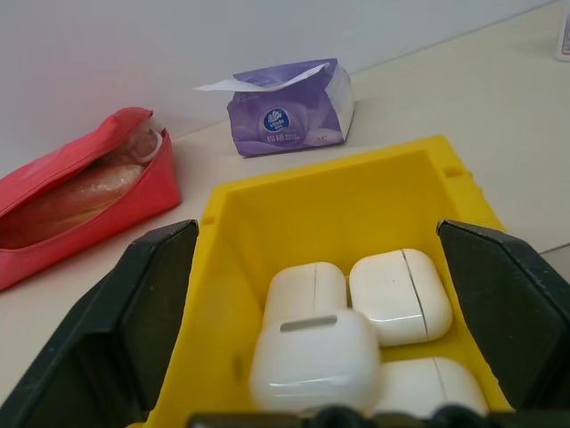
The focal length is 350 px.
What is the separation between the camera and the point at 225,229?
0.565ft

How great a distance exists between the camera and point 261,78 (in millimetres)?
377

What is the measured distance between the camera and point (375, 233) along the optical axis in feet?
0.604

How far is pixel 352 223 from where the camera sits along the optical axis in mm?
183

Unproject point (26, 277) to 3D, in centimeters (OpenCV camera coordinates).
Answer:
(-23.4, 5.6, 31.3)

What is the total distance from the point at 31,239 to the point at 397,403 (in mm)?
337

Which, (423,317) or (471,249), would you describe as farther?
(423,317)

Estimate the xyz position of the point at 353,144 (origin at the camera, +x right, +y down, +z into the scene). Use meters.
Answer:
(0.067, -0.070, 0.346)

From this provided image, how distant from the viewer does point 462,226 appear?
0.090 meters

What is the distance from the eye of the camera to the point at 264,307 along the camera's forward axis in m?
0.193

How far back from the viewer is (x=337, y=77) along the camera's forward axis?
0.361 m

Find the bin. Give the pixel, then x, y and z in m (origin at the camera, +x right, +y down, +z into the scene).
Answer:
(233, 254), at (-0.026, 0.019, 0.176)

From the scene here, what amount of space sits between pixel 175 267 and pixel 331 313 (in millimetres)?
97

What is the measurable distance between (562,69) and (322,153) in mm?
255

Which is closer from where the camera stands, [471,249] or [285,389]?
[471,249]

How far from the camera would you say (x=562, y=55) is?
13.76 inches

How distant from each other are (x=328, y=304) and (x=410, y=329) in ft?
0.128

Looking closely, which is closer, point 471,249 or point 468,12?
point 471,249
